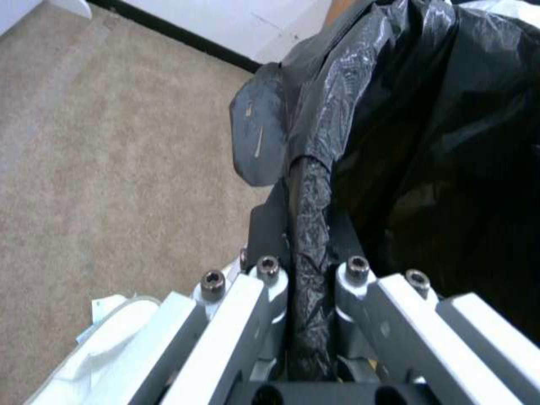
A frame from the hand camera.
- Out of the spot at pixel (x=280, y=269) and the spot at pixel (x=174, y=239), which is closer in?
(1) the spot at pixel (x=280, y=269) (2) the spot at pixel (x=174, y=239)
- 1
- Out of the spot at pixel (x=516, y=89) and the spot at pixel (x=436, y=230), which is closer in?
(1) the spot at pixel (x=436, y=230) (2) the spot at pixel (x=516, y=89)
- 2
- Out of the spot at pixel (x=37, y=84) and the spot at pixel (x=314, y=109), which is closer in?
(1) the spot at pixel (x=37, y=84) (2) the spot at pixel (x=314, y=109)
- 2
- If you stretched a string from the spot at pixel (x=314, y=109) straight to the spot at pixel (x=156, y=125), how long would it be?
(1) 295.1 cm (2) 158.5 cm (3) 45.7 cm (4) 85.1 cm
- 4
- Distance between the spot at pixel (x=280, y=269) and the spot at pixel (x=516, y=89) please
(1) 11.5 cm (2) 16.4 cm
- 2
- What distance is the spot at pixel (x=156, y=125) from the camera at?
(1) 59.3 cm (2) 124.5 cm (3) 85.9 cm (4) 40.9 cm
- 3
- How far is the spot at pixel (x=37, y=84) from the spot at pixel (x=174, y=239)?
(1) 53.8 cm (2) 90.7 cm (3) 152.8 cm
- 1
